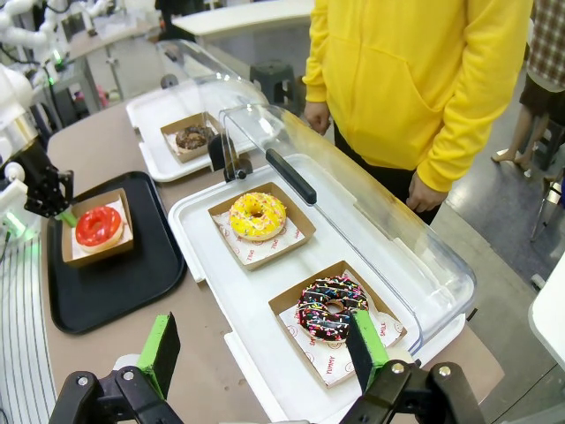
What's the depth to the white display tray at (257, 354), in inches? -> 15.6 inches
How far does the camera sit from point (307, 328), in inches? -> 15.3 inches
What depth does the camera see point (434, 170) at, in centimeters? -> 49.3 centimeters
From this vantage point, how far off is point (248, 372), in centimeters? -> 36.5 centimeters
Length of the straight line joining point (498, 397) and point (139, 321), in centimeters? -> 139.1 centimeters
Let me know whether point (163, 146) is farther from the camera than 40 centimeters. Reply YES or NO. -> YES
